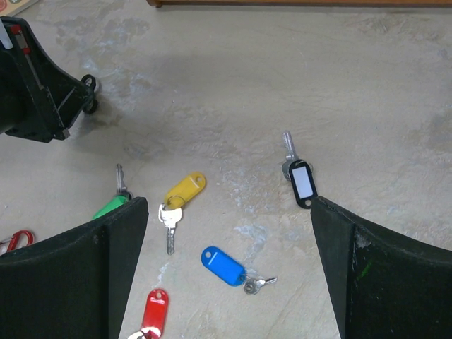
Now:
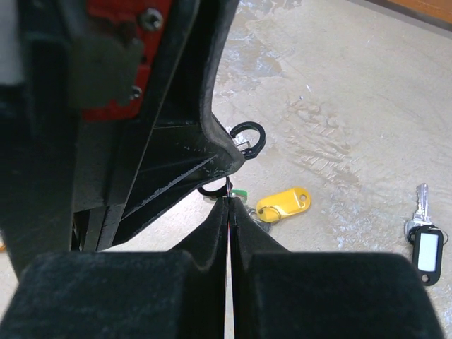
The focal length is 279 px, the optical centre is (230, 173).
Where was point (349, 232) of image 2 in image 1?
[242, 191]
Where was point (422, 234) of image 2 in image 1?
[293, 170]
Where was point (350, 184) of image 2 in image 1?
[231, 154]
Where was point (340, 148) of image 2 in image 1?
[214, 129]
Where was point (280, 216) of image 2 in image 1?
[184, 200]
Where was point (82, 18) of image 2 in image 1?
moved
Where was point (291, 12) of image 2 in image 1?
[144, 36]
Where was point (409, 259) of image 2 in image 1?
[293, 193]
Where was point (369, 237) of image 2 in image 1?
[259, 189]
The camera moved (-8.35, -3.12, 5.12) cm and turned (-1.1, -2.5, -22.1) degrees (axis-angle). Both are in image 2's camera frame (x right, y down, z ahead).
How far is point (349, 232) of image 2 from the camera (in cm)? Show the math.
In image 1: (242, 191)
Lens distortion: small
Without the rotation = (242, 191) rotated by (1.1, 2.5, 22.1) degrees = (247, 191)
Parallax in x = 247 - 349 = -102 px
Pixels from centre = 247 - 230 = 17 px
Depth = (focal length * move right - pixels from centre * move ahead) / parallax = (279 * (-8.35) - 17 * 5.12) / (-102) = (-2329.65 - 87.04) / (-102) = -2416.69 / (-102) = 23.7 cm
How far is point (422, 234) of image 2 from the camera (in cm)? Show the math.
In image 1: (293, 170)
Lens distortion: small
Without the rotation = (293, 170) rotated by (1.1, 2.5, 22.1) degrees = (303, 191)
Parallax in x = 303 - 422 = -119 px
Pixels from centre = 303 - 230 = 73 px
Depth = (focal length * move right - pixels from centre * move ahead) / parallax = (279 * (-8.35) - 73 * 5.12) / (-119) = (-2329.65 - 373.76) / (-119) = -2703.41 / (-119) = 22.7 cm
